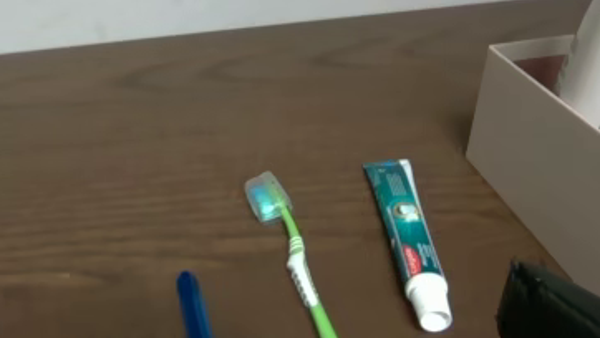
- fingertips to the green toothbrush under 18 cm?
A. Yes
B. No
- B. No
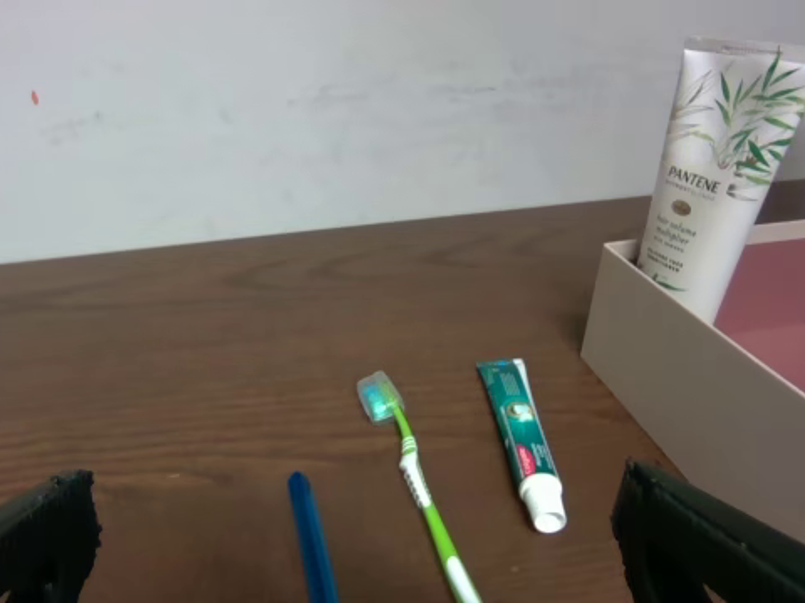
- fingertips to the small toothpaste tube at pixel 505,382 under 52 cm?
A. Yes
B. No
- A. Yes
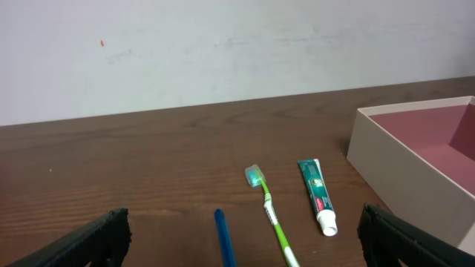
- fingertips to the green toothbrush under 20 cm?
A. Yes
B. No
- B. No
